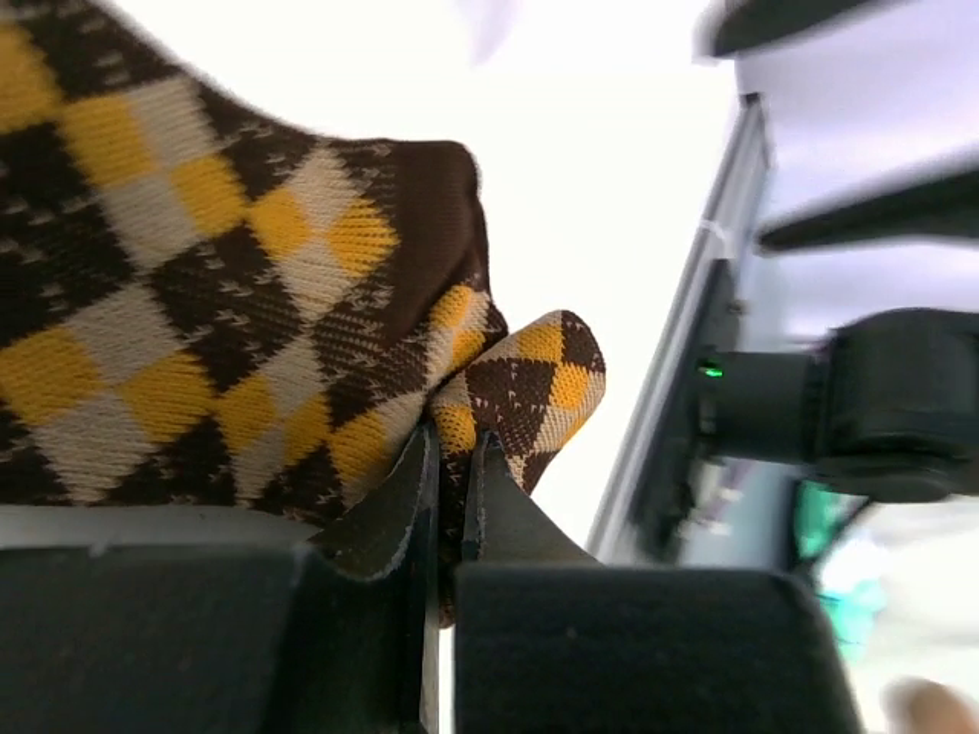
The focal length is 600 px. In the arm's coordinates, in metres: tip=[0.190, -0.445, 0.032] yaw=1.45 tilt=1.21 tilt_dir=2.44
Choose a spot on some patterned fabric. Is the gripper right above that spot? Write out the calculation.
Patterned fabric: at (247, 297)
Spot straight below the gripper: (448, 440)
Offset right in the picture: about -0.055 m
Offset up in the picture: about 0.030 m
Picture right, in the arm's axes = (cos(yaw), sin(yaw)) = (cos(1.45), sin(1.45)) = (0.121, 0.993)
Picture up, in the arm's axes = (-sin(yaw), cos(yaw)) = (-0.993, 0.121)
Move = offset right * picture right + offset up * picture up = -0.055 * (0.121, 0.993) + 0.030 * (-0.993, 0.121) = (-0.036, -0.051) m
Goal = tip + move = (0.190, -0.445) + (-0.036, -0.051) = (0.154, -0.496) m
Length of the move = sqrt((-0.036)^2 + (-0.051)^2) = 0.062 m
Lined up (within 0.02 m)? 0.062 >= 0.02, so no
